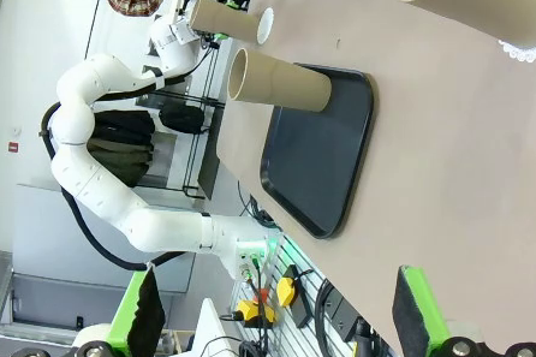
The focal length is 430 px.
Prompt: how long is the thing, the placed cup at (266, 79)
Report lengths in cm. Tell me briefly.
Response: About 17.4cm, I think.

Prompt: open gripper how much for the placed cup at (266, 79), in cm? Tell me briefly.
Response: Approximately 7.2cm.

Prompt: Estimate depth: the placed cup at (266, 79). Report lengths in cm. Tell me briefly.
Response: I'd estimate 66.0cm.

